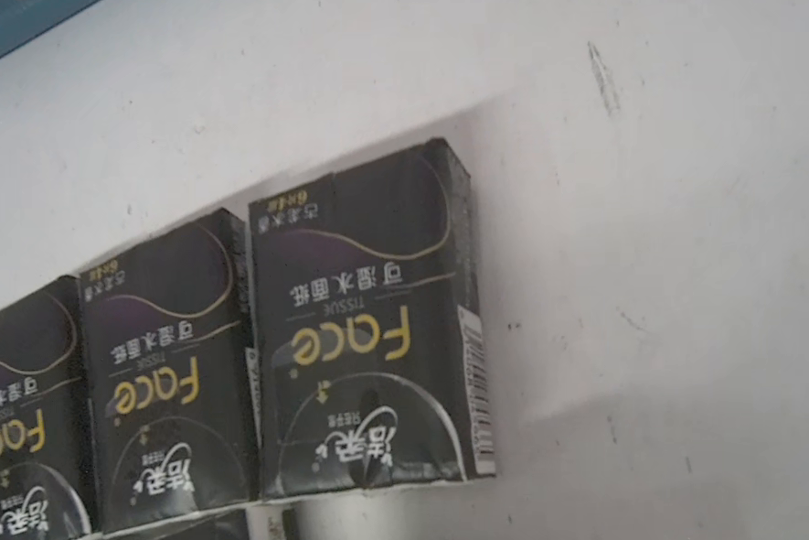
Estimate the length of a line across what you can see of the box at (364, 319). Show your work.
True size ~ 5.8 cm
Endpoints: (351, 168), (379, 486)
Size in pixels = sqrt((379 - 351)**2 + (486 - 168)**2) = 319 px
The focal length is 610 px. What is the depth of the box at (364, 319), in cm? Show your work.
Depth = focal length * true size / size in pixels = 610 * 5.8 / 319 = 11.1 cm
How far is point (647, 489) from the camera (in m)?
0.117
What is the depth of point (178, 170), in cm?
17.0
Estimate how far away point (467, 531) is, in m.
0.130
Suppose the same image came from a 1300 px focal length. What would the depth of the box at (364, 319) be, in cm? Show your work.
Depth = focal length * true size / size in pixels = 1300 * 5.8 / 319 = 23.6 cm
